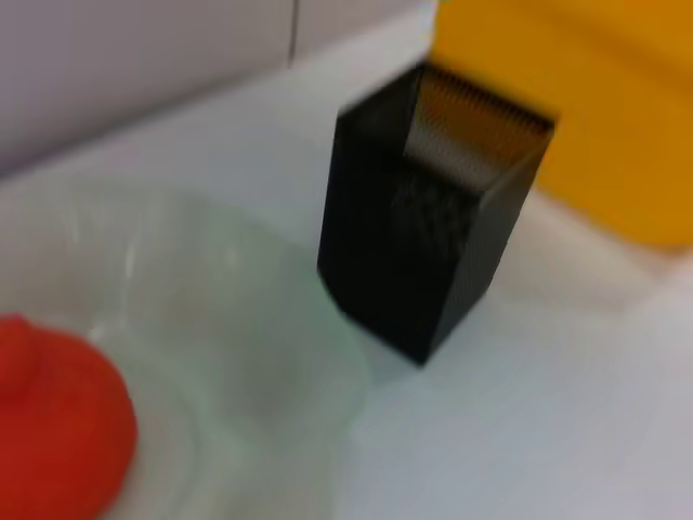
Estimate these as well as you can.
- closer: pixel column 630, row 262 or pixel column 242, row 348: pixel column 242, row 348
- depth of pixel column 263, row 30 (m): 0.475
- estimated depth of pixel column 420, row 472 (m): 0.289
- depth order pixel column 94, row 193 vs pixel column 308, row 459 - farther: pixel column 94, row 193
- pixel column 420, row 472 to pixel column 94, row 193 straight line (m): 0.193
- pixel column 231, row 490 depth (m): 0.269
